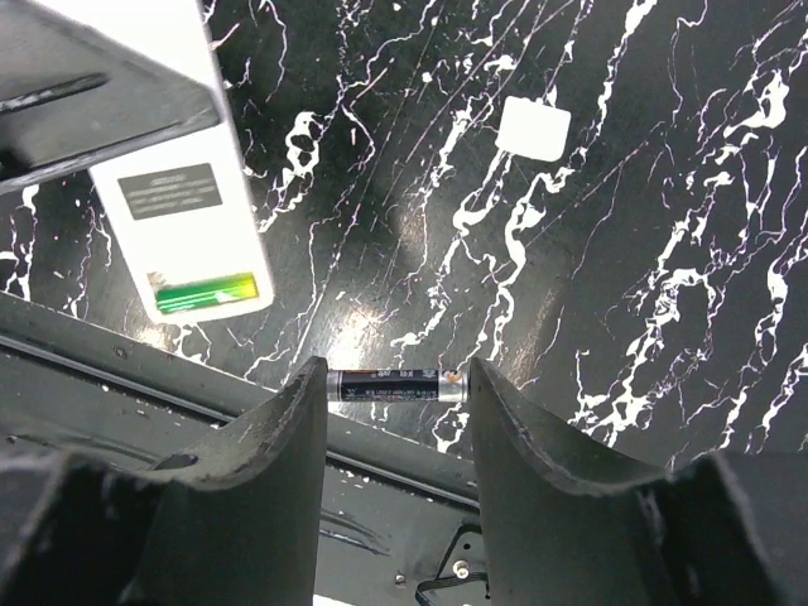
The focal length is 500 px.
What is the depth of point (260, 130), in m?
0.341
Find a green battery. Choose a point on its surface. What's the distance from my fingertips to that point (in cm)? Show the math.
Where the fingertips would meet: at (403, 372), depth ≈ 14.9 cm
Green battery: at (220, 291), depth ≈ 21.2 cm
Ahead = object depth - fingertip depth = 21.2 - 14.9 = 6.3 cm
Right of the fingertips ≈ -7.9 cm
Down from the fingertips ≈ -2.7 cm
Straight-line distance = √(ahead² + right² + down²) = √(6.3² + (-7.9)² + (-2.7)²) = 10.5 cm
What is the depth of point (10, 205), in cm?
33.9
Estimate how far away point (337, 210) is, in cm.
35.8
